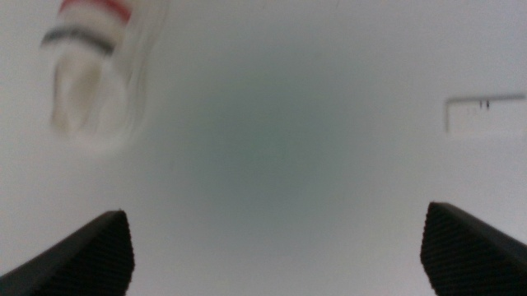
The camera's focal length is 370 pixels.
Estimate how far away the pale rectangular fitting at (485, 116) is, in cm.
25.3
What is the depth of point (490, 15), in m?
0.246
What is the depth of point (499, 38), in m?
0.248
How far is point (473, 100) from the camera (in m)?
0.252
